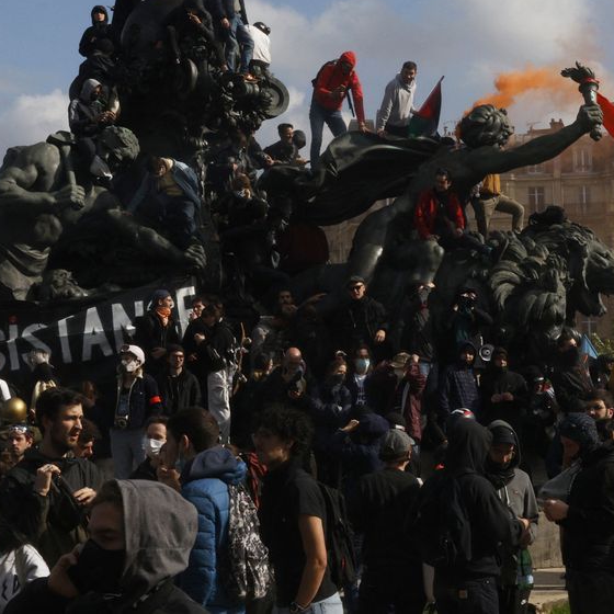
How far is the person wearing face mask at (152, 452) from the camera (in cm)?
1064.1
